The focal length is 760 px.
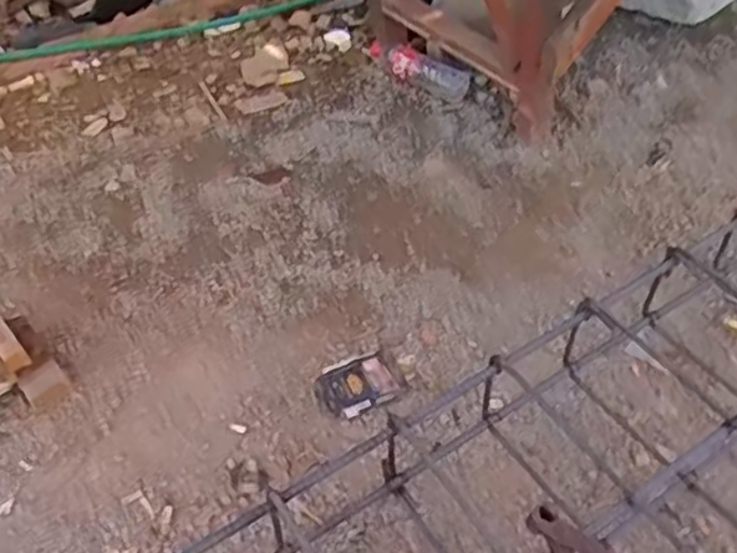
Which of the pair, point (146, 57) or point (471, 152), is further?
point (146, 57)

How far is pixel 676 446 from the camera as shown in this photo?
1.000 metres

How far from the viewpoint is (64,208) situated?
1.370 metres

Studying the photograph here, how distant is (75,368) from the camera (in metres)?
1.121

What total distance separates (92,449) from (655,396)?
2.511ft

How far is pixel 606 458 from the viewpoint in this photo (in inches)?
39.58

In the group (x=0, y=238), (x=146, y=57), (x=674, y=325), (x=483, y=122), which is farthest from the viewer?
(x=146, y=57)

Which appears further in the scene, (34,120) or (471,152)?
(34,120)

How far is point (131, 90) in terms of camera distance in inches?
64.80

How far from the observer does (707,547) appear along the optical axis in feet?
2.979

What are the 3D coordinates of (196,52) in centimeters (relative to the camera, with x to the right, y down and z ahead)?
(-39.5, -51.2, 174.0)

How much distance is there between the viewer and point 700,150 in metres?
1.417

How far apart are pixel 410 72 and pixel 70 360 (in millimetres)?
859

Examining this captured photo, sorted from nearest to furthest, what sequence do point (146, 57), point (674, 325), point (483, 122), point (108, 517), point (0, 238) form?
point (108, 517)
point (674, 325)
point (0, 238)
point (483, 122)
point (146, 57)

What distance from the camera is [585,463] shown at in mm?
977

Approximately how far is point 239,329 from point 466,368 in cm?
34.9

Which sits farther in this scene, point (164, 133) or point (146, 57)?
point (146, 57)

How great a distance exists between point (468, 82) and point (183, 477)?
0.966m

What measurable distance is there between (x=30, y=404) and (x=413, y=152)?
781 mm

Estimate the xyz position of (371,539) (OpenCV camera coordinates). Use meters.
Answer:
(0.004, 0.320, 0.923)

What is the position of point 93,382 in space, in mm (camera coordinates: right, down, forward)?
(-397, 154, 1099)

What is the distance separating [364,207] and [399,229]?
3.52 inches

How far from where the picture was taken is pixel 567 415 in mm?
1041
